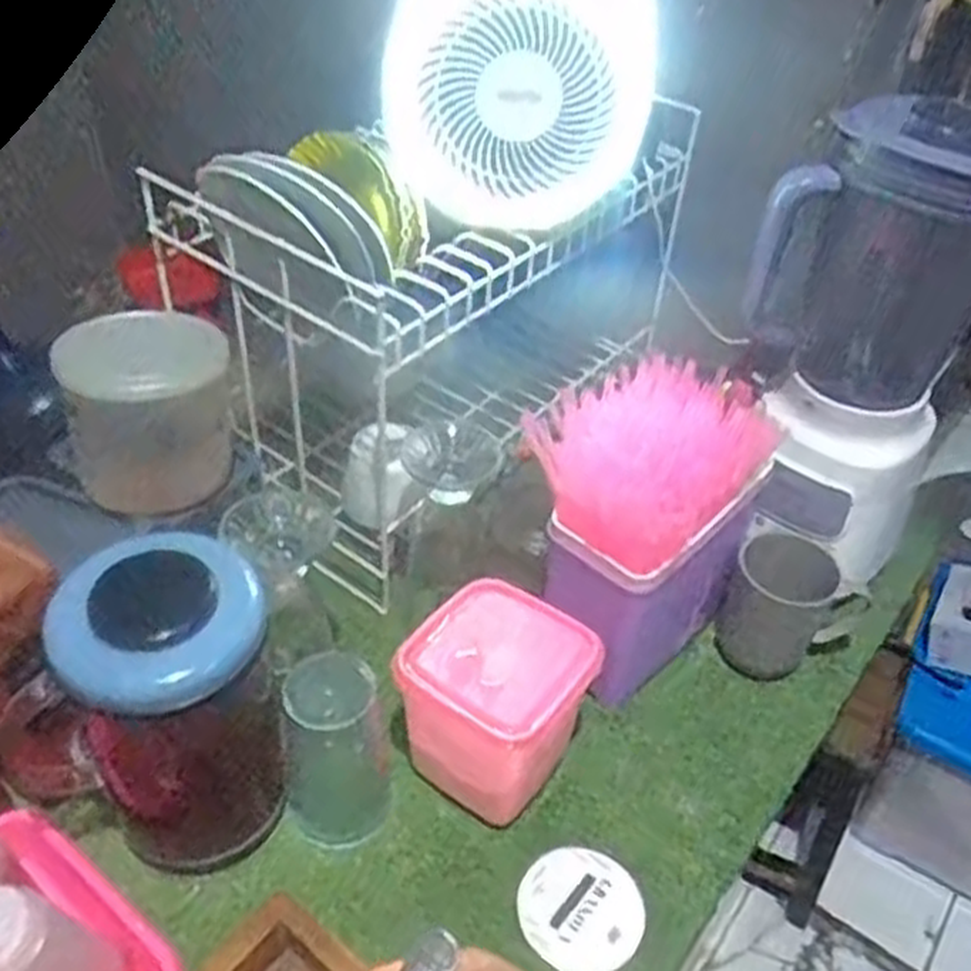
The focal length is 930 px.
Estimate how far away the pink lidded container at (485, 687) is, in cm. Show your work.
Edge pixels: (549, 603), (430, 784)
True size ≈ 15.2 cm
Size in pixels = sqrt((549 - 430)^2 + (784 - 603)^2) = 217 px
Distance = focal length * true size / size in pixels = 930 * 15.2 / 217 = 65.1 cm
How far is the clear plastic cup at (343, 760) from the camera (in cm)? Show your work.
Edge pixels: (330, 649), (344, 848)
True size ≈ 13.5 cm
Size in pixels = sqrt((344 - 330)^2 + (848 - 649)^2) = 199 px
Distance = focal length * true size / size in pixels = 930 * 13.5 / 199 = 63.1 cm
